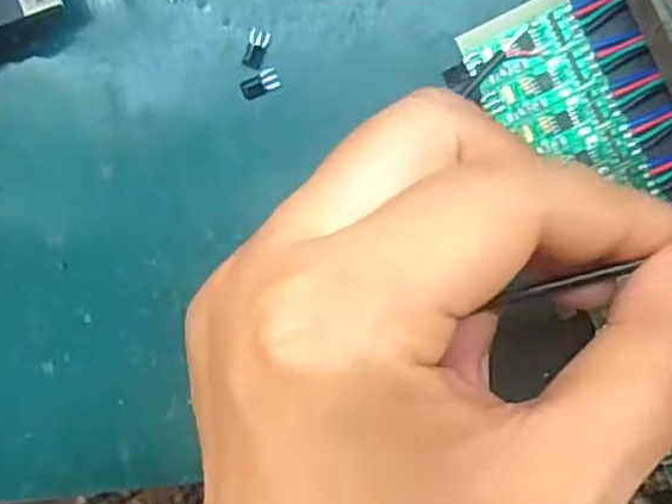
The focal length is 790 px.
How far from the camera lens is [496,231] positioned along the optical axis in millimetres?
128

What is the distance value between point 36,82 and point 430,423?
0.199 meters

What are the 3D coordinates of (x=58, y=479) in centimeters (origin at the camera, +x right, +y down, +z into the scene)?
(-9.5, 7.8, 27.3)

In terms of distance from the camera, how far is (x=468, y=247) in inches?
4.96

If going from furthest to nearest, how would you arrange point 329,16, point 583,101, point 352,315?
1. point 329,16
2. point 583,101
3. point 352,315

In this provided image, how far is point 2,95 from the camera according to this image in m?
0.266

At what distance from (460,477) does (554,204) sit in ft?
0.155

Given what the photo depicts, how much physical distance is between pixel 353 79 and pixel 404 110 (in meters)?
0.104

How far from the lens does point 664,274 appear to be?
0.141m

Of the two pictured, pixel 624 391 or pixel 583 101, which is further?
pixel 583 101

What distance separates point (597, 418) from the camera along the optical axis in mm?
131

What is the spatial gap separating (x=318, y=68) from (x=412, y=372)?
149mm

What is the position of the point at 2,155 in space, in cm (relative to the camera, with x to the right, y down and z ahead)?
(-11.3, -3.3, 26.9)

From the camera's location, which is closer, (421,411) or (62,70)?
(421,411)

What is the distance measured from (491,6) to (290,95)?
0.067 meters

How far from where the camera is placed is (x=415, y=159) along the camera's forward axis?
0.474 ft

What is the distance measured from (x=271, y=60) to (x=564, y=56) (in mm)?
90

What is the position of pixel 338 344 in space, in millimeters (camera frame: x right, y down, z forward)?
(0, 14, 117)

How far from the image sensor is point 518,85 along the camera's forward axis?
22.0 cm

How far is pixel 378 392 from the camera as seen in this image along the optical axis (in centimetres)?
11.9

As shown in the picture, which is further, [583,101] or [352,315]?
[583,101]

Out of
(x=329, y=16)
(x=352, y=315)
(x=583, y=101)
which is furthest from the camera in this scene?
(x=329, y=16)

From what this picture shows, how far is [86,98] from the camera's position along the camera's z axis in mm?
260
